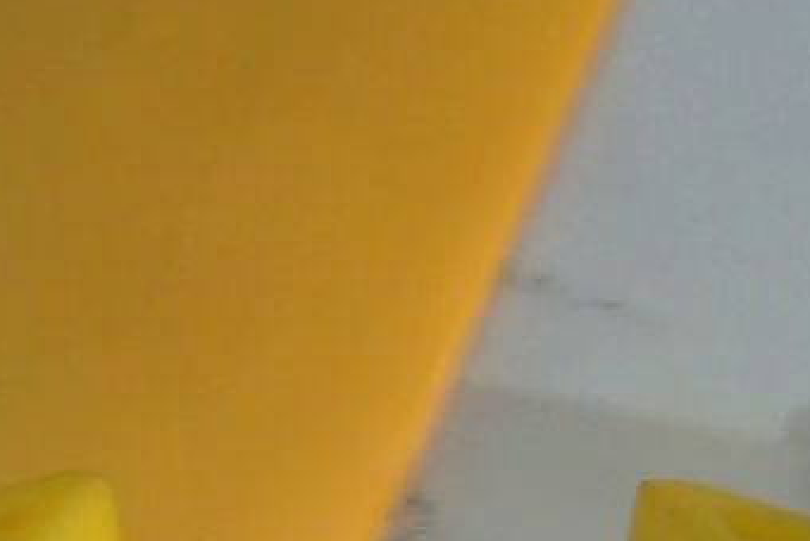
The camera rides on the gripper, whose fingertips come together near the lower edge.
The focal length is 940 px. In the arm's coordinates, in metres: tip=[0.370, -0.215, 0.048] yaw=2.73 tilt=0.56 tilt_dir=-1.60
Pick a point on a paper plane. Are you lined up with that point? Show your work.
Paper plane: pixel (229, 146)
Spot straight below the gripper: (436, 450)
Error right in the image ≈ -0.030 m
Error up in the image ≈ 0.043 m
Image right, in the arm's axes = (cos(yaw), sin(yaw)) = (cos(2.73), sin(2.73)) = (-0.916, 0.400)
Image up, in the arm's axes = (-sin(yaw), cos(yaw)) = (-0.400, -0.916)
Move = error right × image right + error up × image up = -0.030 × (-0.916, 0.400) + 0.043 × (-0.400, -0.916) = (0.010, -0.051) m
New position = tip + move = (0.370, -0.215) + (0.010, -0.051) = (0.380, -0.266) m
Distance to move = √(0.010² + (-0.051)²) = 0.052 m
Lined up (within 0.02 m)? 0.052 ≥ 0.02, so no
